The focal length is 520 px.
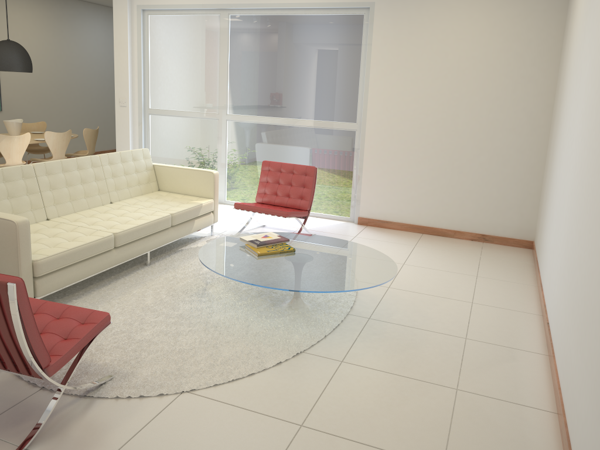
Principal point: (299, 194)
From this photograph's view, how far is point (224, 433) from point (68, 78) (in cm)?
958

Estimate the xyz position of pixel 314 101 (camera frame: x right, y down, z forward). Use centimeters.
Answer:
(18, -119, 665)

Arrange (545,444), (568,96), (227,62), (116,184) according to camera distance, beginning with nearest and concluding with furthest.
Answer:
(545,444), (568,96), (116,184), (227,62)

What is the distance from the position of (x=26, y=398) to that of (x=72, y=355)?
432mm

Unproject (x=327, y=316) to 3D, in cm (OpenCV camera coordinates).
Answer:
(21, 92, 388)

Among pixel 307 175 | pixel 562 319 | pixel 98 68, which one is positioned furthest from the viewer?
pixel 98 68

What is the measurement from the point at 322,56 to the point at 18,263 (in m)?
4.35

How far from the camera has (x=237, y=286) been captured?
4369 mm

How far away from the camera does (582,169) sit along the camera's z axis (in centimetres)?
313

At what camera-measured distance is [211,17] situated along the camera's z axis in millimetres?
6990

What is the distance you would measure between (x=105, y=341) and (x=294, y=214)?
2.59 m

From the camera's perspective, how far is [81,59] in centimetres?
1065

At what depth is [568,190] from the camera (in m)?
3.63

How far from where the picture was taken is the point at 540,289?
176 inches

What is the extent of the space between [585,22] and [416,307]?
8.18 ft

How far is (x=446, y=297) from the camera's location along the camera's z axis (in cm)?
439

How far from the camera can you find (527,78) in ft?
18.5

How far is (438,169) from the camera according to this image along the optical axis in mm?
6160

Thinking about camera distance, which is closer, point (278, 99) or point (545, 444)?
point (545, 444)

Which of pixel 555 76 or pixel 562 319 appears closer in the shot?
pixel 562 319

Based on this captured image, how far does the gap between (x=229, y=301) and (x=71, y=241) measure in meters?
1.30

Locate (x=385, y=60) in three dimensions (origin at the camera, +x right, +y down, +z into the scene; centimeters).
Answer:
(102, -159, 617)

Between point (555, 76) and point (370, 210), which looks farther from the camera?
point (370, 210)
